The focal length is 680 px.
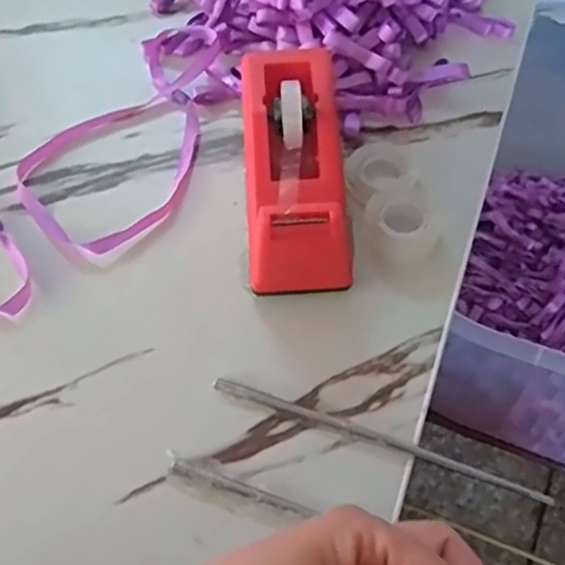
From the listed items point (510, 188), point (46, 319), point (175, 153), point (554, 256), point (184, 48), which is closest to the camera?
point (46, 319)

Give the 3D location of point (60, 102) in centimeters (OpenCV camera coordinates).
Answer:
(-16.9, -13.7, 51.1)

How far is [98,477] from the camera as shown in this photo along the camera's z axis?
361mm

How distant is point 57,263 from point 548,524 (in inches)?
35.72

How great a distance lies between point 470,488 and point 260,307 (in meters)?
0.808

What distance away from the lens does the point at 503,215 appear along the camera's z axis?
86.7 centimetres

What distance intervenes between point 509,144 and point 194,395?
130.7cm

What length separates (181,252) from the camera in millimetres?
441

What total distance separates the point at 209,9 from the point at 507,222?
485 mm

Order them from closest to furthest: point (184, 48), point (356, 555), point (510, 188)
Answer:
point (356, 555), point (184, 48), point (510, 188)

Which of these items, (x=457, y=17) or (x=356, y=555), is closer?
(x=356, y=555)

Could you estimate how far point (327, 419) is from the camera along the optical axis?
37.1cm

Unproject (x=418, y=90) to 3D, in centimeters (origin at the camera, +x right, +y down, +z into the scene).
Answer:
(10.1, -14.4, 50.5)

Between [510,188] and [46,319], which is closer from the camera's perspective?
[46,319]

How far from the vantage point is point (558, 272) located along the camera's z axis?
785 millimetres

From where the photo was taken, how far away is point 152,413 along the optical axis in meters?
0.379

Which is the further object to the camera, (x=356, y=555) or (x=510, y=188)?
(x=510, y=188)

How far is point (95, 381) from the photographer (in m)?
0.393

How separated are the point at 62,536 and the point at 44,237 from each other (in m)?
0.190

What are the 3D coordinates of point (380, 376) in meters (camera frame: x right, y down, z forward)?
(0.055, 0.053, 0.390)

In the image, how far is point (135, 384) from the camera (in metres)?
0.391

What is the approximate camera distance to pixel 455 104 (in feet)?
1.666

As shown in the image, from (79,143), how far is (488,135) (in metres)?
0.296
